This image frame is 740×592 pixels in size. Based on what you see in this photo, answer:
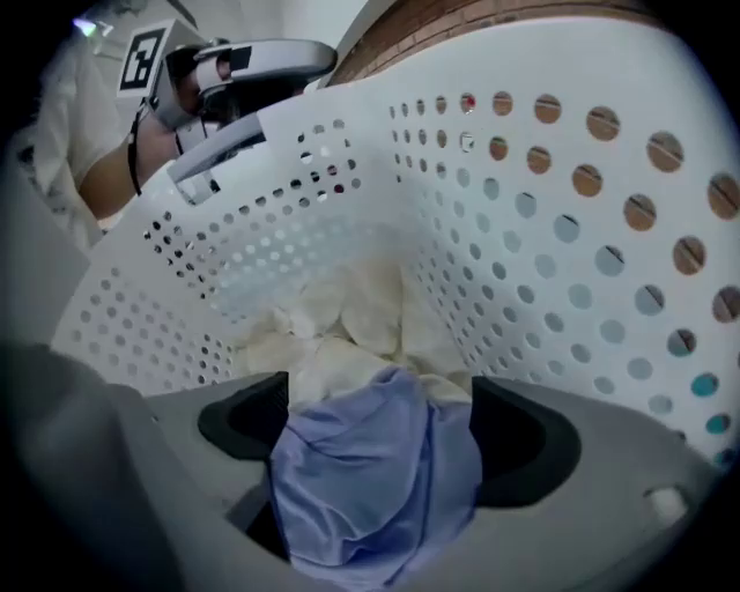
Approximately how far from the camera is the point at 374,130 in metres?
0.097

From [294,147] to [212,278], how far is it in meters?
0.136

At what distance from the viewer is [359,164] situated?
0.398 ft

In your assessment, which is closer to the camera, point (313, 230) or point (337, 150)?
point (337, 150)

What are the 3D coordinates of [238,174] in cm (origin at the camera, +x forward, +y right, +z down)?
(9.4, -9.8, -8.6)

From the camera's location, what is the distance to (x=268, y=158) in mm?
97

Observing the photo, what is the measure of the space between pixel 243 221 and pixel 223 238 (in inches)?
0.95

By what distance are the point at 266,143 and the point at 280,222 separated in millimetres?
62

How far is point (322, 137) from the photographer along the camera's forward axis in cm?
9.9

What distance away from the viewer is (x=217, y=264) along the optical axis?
0.128m

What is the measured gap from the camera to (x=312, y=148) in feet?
0.339

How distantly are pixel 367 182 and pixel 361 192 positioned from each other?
0.010m

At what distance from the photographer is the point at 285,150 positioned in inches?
3.83

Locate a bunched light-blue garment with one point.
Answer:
[359, 496]

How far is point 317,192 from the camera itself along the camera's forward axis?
12.7 cm

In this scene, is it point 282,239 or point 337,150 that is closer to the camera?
point 337,150

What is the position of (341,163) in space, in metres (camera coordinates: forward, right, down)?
(0.118, -0.025, -0.100)
